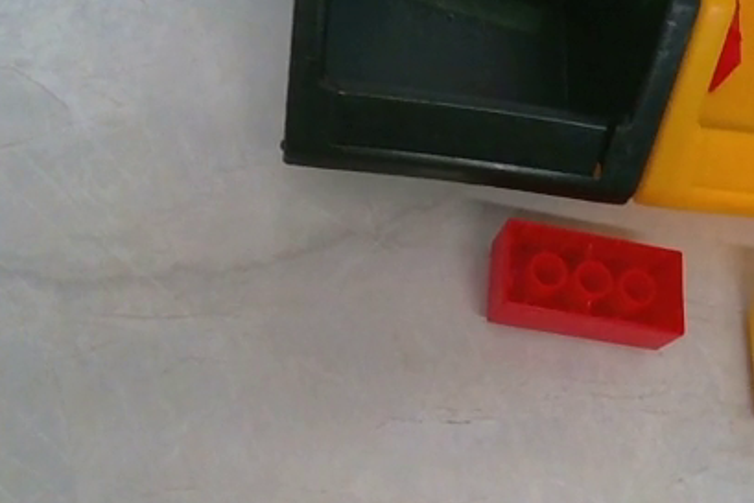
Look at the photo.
In a left-to-right mirrored copy of this picture, which half holds the red lego at (563, 280): right or left? Format: JSON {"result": "left"}
If the frame stays fixed, which way must the picture move to put the red lego at (563, 280) in the centre, left or right? Format: JSON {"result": "left"}
